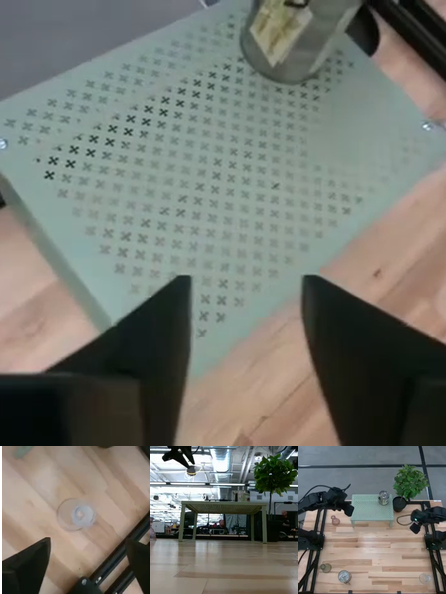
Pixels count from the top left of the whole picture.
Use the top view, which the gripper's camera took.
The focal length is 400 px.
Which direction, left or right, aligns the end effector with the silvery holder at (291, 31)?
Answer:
right
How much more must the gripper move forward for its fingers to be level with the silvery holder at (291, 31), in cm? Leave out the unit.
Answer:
21.7
